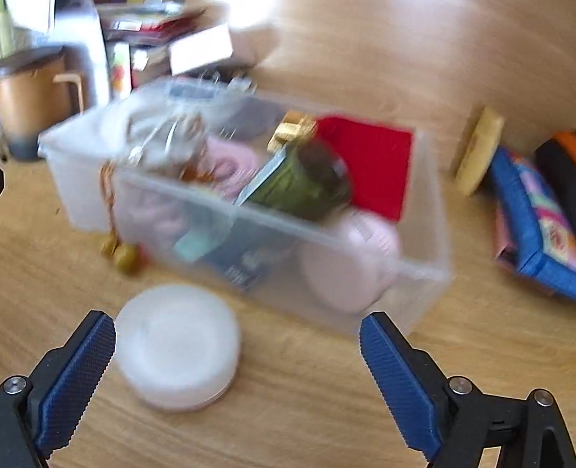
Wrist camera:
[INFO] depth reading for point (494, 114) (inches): 11.5
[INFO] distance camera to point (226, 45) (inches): 11.4
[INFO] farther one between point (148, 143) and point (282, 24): point (282, 24)
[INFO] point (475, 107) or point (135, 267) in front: point (135, 267)
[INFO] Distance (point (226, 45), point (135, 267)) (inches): 9.1
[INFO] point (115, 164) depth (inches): 6.3
